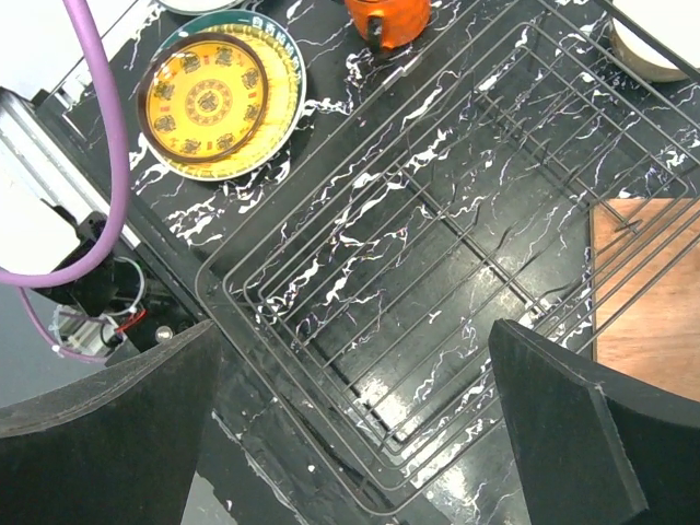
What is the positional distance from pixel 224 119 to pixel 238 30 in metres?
0.103

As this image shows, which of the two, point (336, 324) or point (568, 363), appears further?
point (336, 324)

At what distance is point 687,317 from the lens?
40.7 cm

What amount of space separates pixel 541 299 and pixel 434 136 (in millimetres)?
197

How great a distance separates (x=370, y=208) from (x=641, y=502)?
1.442ft

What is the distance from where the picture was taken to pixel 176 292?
0.533m

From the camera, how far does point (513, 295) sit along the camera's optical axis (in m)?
0.455

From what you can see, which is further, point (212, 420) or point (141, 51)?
point (141, 51)

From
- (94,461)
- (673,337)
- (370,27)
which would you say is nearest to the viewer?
(94,461)

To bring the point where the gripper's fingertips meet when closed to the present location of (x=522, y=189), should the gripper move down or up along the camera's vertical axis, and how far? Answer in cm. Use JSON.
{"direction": "up", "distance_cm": 9.3}

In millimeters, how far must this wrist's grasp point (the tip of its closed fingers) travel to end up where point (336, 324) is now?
342

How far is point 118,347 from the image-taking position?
54.0 cm

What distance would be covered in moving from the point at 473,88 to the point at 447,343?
0.870 ft

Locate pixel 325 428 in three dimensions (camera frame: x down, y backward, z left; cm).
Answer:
(16.7, -47.7, 2.5)

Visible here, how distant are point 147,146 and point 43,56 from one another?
21.3 centimetres

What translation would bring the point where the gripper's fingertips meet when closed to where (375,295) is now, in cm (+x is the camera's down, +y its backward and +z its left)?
(1.3, -33.5, -2.4)

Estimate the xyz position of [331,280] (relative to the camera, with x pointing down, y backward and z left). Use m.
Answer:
(0.019, -0.496, 0.018)

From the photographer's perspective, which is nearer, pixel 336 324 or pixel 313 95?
pixel 336 324

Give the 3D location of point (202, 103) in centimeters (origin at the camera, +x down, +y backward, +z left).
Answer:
(-17.7, -53.3, 16.3)

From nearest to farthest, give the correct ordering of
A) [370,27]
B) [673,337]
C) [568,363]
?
1. [568,363]
2. [673,337]
3. [370,27]

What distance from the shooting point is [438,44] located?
1.661 ft

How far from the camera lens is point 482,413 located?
1.460ft

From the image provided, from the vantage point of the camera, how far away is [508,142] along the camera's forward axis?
47.6cm

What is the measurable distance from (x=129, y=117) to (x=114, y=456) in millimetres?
580

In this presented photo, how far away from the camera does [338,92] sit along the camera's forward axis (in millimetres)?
523

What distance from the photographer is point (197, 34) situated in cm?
53.4

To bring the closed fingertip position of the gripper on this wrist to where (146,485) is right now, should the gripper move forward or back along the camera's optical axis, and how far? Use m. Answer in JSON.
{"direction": "back", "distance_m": 0.052}
